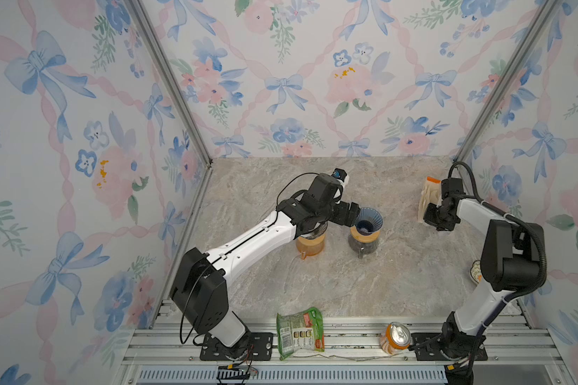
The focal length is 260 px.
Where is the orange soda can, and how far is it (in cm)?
(395, 332), 68.2 cm
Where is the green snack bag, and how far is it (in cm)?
(302, 331), 75.1 cm
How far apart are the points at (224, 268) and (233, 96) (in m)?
0.771
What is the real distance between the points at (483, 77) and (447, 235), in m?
0.595
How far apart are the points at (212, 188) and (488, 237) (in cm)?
100.1
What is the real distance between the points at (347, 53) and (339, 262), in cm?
72.3
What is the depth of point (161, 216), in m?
0.916
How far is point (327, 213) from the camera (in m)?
0.674
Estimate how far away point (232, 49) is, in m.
0.886
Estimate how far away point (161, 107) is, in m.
0.918
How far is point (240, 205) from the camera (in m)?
1.073
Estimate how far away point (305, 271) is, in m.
0.897
